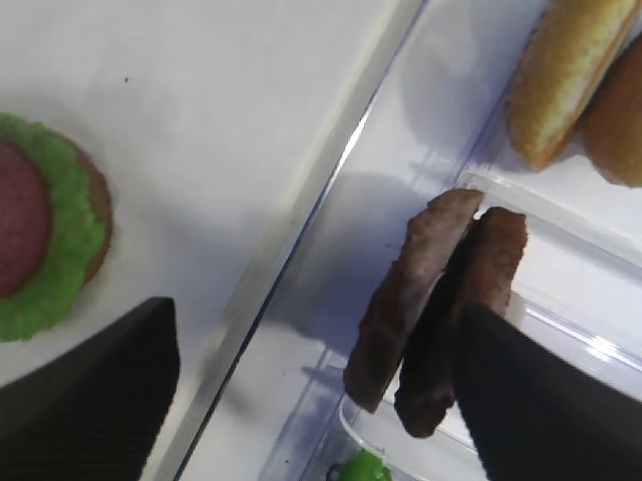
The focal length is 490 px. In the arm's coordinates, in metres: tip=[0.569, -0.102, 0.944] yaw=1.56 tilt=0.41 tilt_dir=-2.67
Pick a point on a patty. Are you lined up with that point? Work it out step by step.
Patty: pixel (25, 209)
Going straight down, the gripper lands at: (369, 270)
Gap right in the image ≈ -0.162 m
Gap up in the image ≈ 0.029 m
Image right, in the arm's axes = (cos(yaw), sin(yaw)) = (cos(1.56), sin(1.56)) = (0.011, 1.000)
Image up, in the arm's axes = (-sin(yaw), cos(yaw)) = (-1.000, 0.011)
Move = gap right × image right + gap up × image up = -0.162 × (0.011, 1.000) + 0.029 × (-1.000, 0.011) = (-0.031, -0.162) m
Goal = tip + move = (0.569, -0.102) + (-0.031, -0.162) = (0.538, -0.264) m
Length of the move = √((-0.031)² + (-0.162)²) = 0.165 m
Lined up (within 0.02 m)? 0.165 ≥ 0.02, so no
